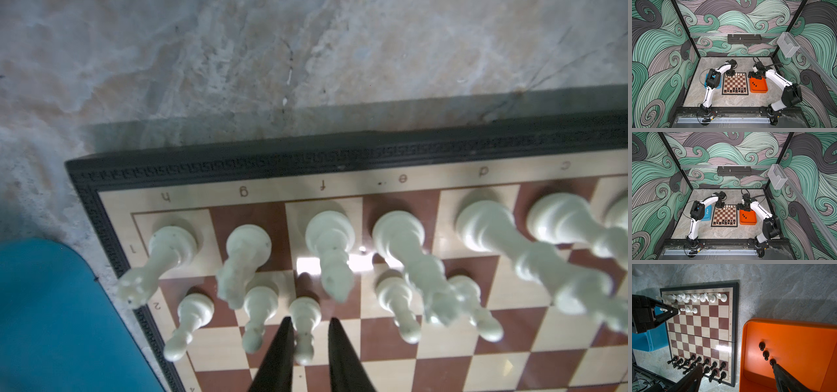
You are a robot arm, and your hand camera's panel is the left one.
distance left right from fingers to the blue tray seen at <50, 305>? 11.7cm to the left or so.
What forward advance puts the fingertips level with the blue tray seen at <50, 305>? The blue tray seen at <50, 305> is 1.0cm ahead.
